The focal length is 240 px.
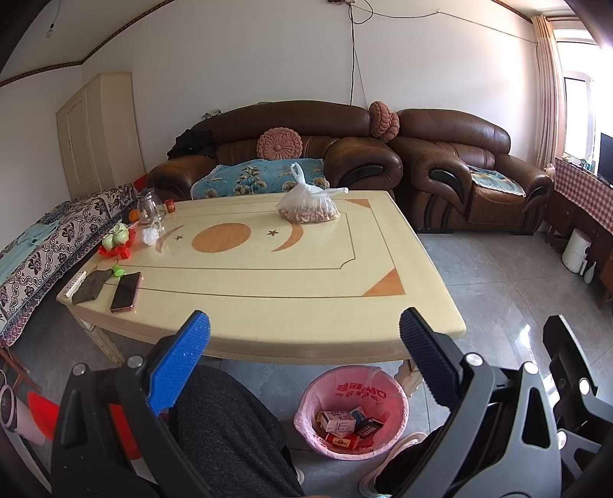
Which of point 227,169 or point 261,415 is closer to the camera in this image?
point 261,415

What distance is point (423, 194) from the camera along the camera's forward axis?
1407 mm

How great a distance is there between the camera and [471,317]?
911mm

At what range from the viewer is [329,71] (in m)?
1.723

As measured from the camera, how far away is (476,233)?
5.066 ft

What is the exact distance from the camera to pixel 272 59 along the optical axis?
1.686m

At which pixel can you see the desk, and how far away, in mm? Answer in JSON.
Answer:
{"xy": [268, 276], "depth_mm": 575}

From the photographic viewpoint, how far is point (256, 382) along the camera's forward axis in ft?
2.532

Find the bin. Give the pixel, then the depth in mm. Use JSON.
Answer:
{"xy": [351, 412], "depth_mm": 591}

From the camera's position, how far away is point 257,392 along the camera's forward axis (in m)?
0.736

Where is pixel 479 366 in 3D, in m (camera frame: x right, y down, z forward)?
(0.065, 0.046, 0.063)

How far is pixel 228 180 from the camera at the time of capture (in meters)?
1.506

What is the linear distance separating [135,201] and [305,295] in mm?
2131

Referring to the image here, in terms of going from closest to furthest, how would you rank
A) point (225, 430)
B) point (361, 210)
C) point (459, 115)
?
point (225, 430) < point (361, 210) < point (459, 115)

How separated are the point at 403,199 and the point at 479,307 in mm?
936

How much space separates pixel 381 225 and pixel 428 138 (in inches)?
60.46

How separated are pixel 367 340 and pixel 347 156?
1.189m

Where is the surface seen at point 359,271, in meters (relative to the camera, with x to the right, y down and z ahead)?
(0.129, 0.062, 0.571)

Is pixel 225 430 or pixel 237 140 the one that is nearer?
pixel 225 430
